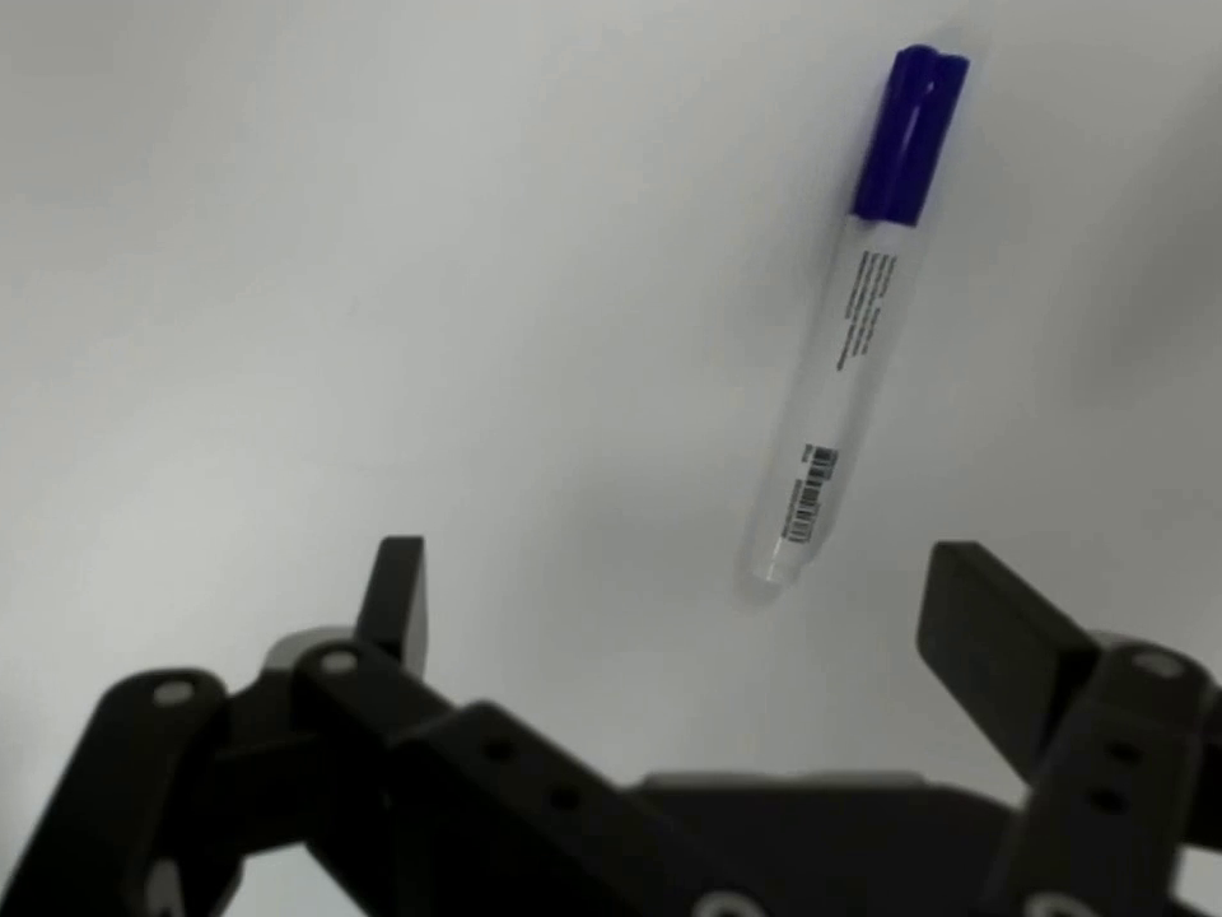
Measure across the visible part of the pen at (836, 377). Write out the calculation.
True size ~ 13.3 cm
Edges: (771, 585), (940, 52)
Size in pixels = sqrt((940 - 771)**2 + (585 - 52)**2) = 559 px
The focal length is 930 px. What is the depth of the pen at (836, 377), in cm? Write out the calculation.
Distance = focal length * true size / size in pixels = 930 * 13.3 / 559 = 22.1 cm
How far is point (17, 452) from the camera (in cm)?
28.9
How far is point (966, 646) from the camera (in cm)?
14.6
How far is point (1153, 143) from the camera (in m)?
0.22
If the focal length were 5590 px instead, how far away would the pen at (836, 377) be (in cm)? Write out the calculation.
Distance = focal length * true size / size in pixels = 5590 * 13.3 / 559 = 133.0 cm
